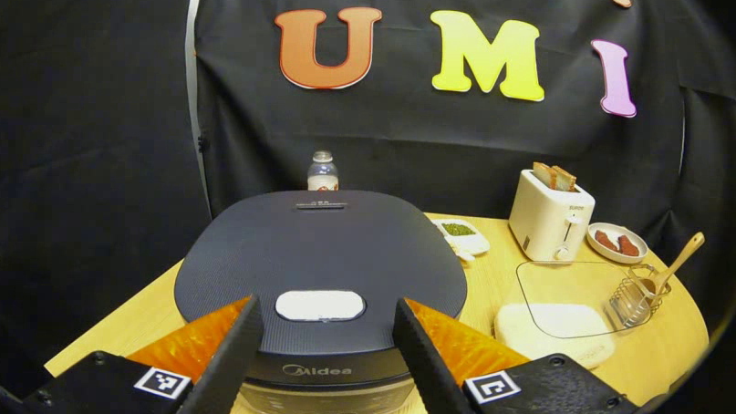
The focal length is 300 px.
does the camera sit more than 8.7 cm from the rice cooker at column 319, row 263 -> yes
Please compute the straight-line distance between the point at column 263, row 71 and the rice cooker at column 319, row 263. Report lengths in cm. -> 73.6 cm
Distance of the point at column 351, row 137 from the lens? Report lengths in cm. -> 74.6 cm
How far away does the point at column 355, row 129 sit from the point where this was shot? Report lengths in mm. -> 739 mm
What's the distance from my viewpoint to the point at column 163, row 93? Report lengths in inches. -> 24.2 in
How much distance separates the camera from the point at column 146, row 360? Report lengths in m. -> 0.069 m
